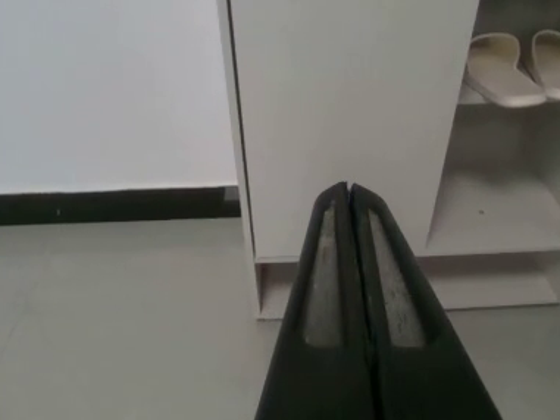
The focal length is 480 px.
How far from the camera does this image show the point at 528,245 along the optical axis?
71.1cm

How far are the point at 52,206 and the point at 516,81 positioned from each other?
0.85 metres

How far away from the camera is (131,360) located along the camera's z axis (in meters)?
0.76

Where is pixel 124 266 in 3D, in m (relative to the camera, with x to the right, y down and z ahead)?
(-0.285, 0.104, 0.908)

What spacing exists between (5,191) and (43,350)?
34.2 centimetres

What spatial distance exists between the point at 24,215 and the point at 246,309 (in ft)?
1.63

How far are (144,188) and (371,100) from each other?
0.55 m

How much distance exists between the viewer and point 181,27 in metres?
0.77

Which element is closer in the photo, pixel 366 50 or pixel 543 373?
pixel 366 50

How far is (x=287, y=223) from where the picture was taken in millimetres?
652

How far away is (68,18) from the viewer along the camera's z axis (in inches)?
29.87

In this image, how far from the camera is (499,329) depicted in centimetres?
77.0

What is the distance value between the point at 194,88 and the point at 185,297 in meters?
0.36

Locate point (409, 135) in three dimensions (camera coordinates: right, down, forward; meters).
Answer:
(0.155, -0.089, 0.573)

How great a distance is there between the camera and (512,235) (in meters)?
0.73

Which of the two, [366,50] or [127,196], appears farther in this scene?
[127,196]

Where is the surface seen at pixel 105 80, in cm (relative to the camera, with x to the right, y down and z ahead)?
(-28.7, -21.4, 82.0)

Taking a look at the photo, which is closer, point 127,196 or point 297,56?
point 297,56

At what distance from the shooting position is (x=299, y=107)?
21.28 inches

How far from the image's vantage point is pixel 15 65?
80.4 centimetres

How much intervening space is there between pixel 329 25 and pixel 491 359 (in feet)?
1.84
